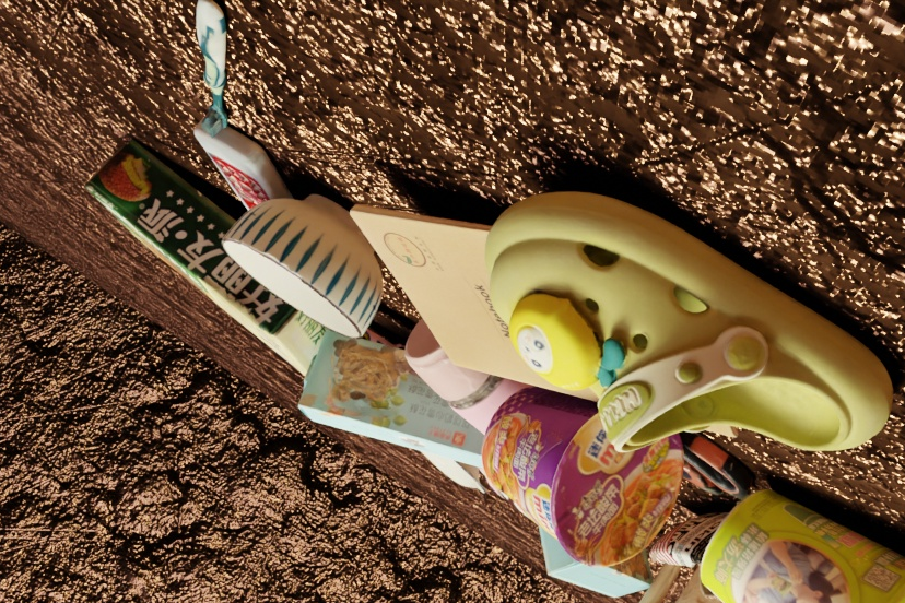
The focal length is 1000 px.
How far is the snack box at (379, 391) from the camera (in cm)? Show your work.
Endpoints: (302, 386), (483, 436)
Real size ~ 16.5 cm
Size in pixels = sqrt((483 - 302)**2 + (436 - 386)**2) = 188 px
Distance = focal length * real size / size in pixels = 1000 * 16.5 / 188 = 87.8 cm
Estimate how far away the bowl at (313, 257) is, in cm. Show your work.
Endpoints: (237, 220), (376, 314)
Real size ~ 11.8 cm
Size in pixels = sqrt((376 - 237)**2 + (314 - 220)**2) = 168 px
Distance = focal length * real size / size in pixels = 1000 * 11.8 / 168 = 70.2 cm
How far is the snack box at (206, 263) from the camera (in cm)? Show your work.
Endpoints: (105, 164), (320, 342)
Real size ~ 25.3 cm
Size in pixels = sqrt((320 - 105)**2 + (342 - 164)**2) = 279 px
Distance = focal length * real size / size in pixels = 1000 * 25.3 / 279 = 90.7 cm
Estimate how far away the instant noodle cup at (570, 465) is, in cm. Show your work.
Endpoints: (483, 442), (670, 515)
Real size ~ 13.2 cm
Size in pixels = sqrt((670 - 483)**2 + (515 - 442)**2) = 201 px
Distance = focal length * real size / size in pixels = 1000 * 13.2 / 201 = 65.7 cm
